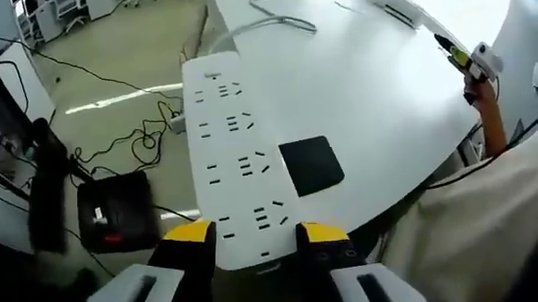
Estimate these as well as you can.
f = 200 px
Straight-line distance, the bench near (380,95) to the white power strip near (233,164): 24.8 centimeters.
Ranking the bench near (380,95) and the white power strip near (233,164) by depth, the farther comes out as the bench.
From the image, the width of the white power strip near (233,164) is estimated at 7.1 centimeters.
